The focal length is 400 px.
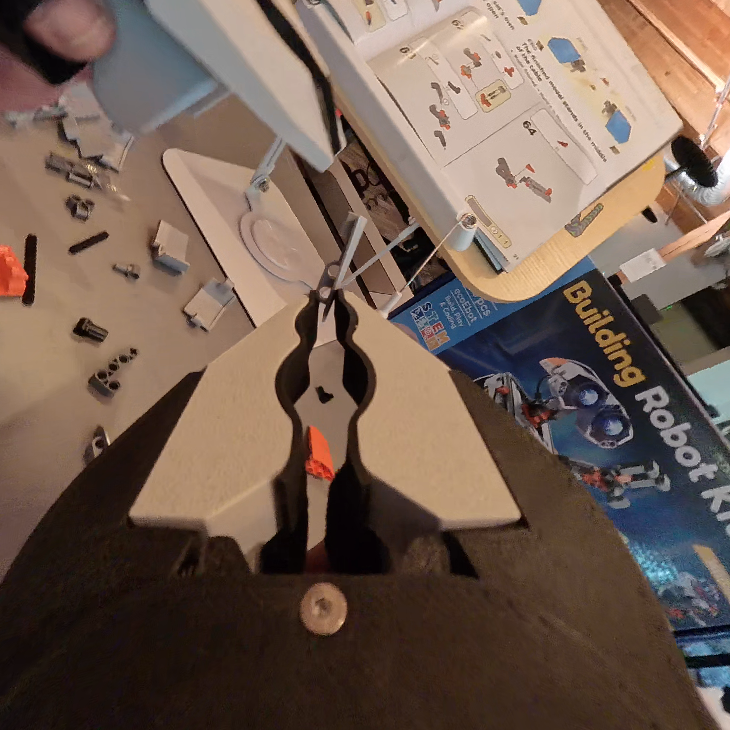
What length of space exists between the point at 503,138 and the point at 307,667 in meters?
0.349

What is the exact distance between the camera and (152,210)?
29.1cm

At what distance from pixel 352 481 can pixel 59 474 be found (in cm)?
18.4

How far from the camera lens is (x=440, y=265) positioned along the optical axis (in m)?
2.518

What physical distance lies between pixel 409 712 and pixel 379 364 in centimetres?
6.4

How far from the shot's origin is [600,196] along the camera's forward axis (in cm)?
33.4

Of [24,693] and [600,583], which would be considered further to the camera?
[600,583]

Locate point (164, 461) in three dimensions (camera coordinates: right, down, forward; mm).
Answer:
(-37, 17, 71)

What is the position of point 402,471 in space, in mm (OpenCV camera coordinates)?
(6, 18, 74)

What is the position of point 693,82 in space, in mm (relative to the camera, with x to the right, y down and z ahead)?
(3946, -3463, 4994)

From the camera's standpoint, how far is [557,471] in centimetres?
7.7

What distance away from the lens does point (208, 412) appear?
3.19 inches

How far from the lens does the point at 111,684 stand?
0.044 m

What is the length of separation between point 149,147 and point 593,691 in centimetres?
41.7

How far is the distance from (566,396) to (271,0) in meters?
0.333

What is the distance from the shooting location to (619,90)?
0.349 metres

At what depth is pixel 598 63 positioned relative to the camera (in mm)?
344

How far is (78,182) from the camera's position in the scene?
0.807 ft

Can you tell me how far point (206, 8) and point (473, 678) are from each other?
140 millimetres
